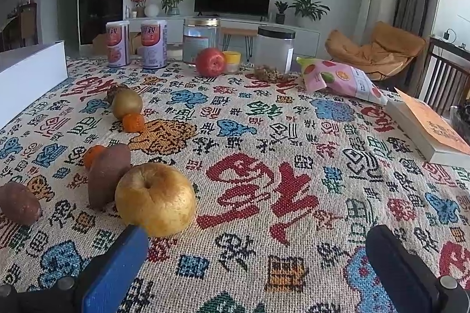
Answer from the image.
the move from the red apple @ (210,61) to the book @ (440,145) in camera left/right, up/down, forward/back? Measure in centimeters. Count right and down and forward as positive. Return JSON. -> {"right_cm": 39.6, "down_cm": 17.7, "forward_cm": -16.9}
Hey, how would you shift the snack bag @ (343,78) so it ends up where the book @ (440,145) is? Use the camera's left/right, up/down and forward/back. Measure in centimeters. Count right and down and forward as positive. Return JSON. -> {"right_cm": 11.6, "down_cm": 14.4, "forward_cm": -16.9}
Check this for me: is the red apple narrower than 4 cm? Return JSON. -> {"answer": false}
